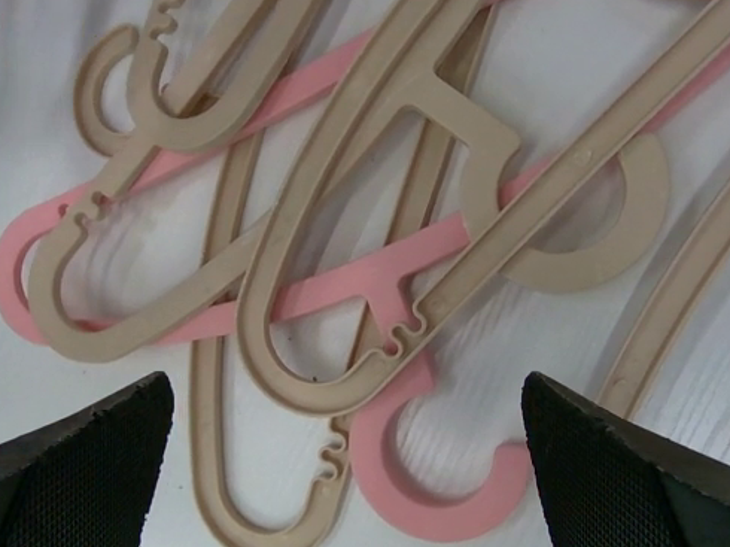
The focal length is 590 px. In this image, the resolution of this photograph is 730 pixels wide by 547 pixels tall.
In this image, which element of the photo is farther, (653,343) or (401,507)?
(401,507)

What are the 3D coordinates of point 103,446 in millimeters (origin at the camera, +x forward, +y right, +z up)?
(106, -49, -32)

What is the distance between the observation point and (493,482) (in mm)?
241

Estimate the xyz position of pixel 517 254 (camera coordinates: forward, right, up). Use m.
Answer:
(0.237, 0.062, 0.008)

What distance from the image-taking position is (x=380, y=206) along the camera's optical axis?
0.28 meters

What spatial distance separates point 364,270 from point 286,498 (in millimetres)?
118

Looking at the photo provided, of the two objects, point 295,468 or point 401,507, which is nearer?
point 401,507

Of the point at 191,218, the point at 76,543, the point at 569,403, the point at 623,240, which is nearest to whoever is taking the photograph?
the point at 76,543

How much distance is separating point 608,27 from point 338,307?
0.17 m

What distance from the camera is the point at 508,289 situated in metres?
0.25

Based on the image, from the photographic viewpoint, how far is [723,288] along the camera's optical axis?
22.6 cm

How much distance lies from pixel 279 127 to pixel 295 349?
111 millimetres

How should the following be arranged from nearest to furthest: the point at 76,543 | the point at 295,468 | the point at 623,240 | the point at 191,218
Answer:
the point at 76,543
the point at 623,240
the point at 295,468
the point at 191,218

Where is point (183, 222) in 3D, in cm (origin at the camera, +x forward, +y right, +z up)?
(31.1, -9.6, 2.7)

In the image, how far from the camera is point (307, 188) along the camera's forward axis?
0.26 m

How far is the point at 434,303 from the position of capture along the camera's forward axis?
243 mm

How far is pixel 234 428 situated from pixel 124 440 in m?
0.18

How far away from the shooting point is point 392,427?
258 mm

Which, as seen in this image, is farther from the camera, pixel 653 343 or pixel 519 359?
pixel 519 359

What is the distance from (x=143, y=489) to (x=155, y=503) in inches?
7.84

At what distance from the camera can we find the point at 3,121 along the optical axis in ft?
1.19

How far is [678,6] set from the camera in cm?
24.0

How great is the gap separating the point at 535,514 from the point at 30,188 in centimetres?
33.2
